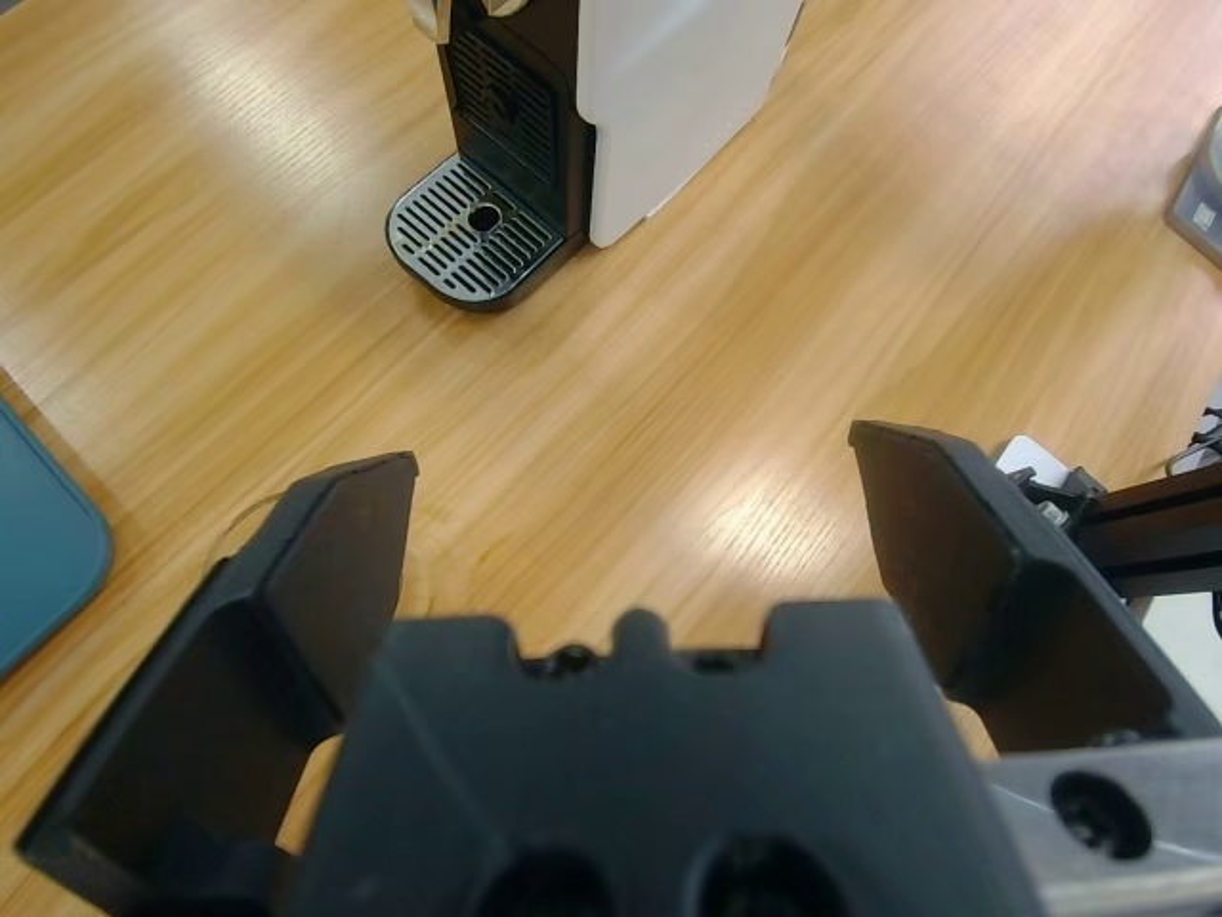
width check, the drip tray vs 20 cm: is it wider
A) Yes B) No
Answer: B
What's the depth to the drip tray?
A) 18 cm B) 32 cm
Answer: B
